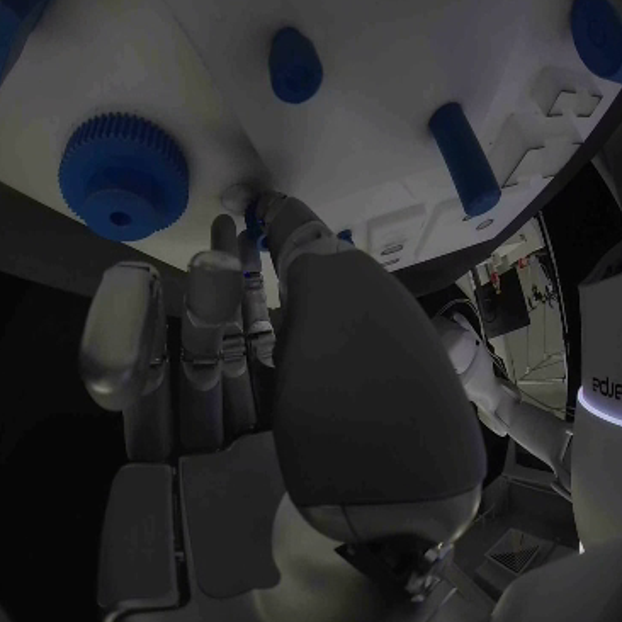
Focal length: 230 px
**Question:** What's the distance from my viewpoint to the point at 425,97?
1) 0.035 m
2) 0.067 m
**Answer:** 2) 0.067 m

**Question:** What's the distance from my viewpoint to the blue gear at 124,175?
1) 0.136 m
2) 0.062 m
**Answer:** 2) 0.062 m

**Question:** What's the distance from my viewpoint to the point at 422,126?
1) 0.222 m
2) 0.368 m
3) 0.134 m
4) 0.081 m
**Answer:** 4) 0.081 m

**Question:** What's the distance from my viewpoint to the point at 437,101?
1) 0.141 m
2) 0.068 m
**Answer:** 2) 0.068 m

